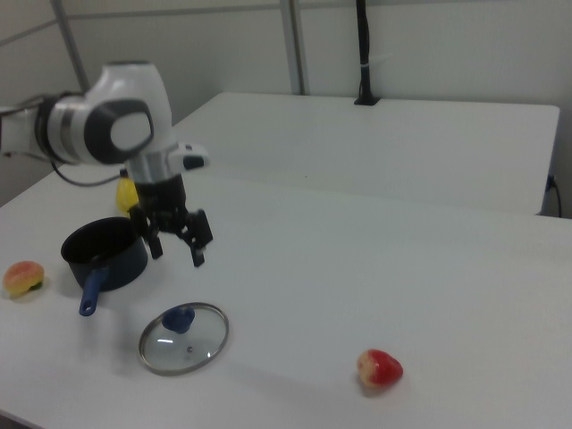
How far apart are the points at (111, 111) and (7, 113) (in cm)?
13.7
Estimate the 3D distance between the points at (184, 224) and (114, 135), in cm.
22.8
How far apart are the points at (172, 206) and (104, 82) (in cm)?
21.7
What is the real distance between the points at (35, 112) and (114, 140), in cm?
12.9
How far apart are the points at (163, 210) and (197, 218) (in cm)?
5.5
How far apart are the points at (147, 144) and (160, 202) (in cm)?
9.9
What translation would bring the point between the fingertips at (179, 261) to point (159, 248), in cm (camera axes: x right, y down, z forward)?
-3.8, -2.1, 1.7
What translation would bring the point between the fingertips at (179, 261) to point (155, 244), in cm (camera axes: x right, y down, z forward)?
-4.3, -2.9, 0.5
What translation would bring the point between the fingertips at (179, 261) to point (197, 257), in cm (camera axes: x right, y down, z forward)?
3.7, -0.9, -3.7
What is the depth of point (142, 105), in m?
0.758
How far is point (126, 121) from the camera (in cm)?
72.7
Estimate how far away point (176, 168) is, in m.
0.836
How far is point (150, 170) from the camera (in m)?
0.819
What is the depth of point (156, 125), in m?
0.798
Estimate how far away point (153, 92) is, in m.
0.781
